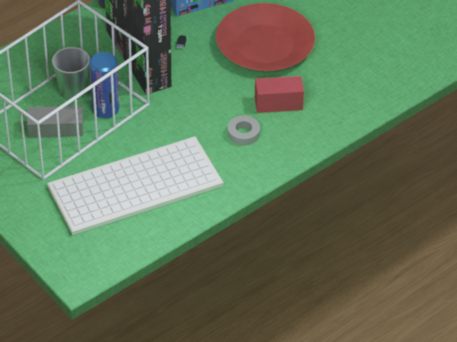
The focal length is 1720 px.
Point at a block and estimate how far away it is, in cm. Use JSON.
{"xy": [278, 94], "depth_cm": 331.3}
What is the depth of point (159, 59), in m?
3.321
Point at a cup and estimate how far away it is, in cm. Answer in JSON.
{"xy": [71, 71], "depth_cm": 337.2}
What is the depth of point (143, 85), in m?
3.370
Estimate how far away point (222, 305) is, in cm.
382.1
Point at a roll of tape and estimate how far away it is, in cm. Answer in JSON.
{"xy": [243, 124], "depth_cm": 331.1}
